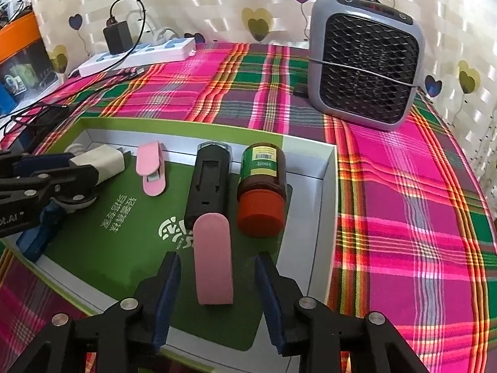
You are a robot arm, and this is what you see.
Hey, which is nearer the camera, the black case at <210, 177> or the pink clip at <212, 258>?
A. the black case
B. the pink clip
B
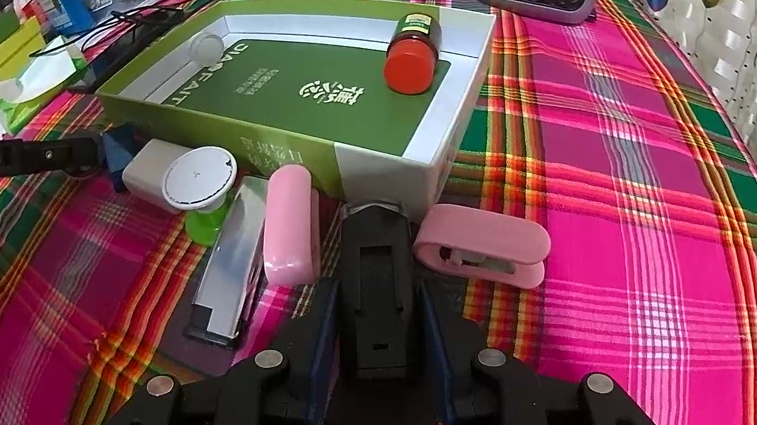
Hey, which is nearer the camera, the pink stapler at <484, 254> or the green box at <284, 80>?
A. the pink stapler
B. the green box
A
